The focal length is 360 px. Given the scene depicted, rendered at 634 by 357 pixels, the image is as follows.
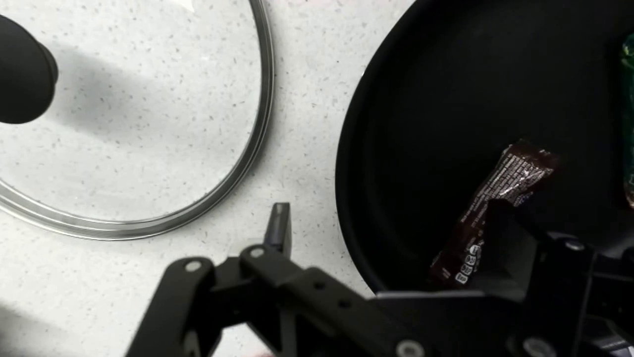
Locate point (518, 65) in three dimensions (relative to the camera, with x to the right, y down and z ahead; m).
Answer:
(0.128, -0.070, 0.234)

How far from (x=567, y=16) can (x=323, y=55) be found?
0.498ft

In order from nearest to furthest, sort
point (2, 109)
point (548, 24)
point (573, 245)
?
point (573, 245) < point (2, 109) < point (548, 24)

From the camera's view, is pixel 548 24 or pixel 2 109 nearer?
pixel 2 109

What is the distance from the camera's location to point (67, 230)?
1.000 feet

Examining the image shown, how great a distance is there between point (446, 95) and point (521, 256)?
0.464ft

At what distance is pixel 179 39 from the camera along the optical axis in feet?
0.801

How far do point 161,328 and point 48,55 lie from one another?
18.4 centimetres

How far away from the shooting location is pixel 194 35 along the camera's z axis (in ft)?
0.796

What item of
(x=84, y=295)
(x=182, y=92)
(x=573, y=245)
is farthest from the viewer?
(x=84, y=295)

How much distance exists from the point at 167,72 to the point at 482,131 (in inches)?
8.80

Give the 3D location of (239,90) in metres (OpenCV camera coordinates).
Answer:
(-0.057, -0.059, 0.256)

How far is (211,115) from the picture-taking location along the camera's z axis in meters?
0.264

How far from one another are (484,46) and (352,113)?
0.103 m

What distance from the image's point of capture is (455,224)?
0.862 feet

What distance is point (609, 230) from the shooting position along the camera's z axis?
0.275m

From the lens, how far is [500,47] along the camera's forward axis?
0.231 metres

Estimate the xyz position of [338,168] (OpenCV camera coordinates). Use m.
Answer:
(0.011, -0.003, 0.216)

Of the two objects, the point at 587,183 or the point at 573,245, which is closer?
the point at 573,245

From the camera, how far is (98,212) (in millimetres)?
300

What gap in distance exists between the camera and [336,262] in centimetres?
30.9

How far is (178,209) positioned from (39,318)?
198 mm

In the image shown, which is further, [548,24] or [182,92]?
[182,92]
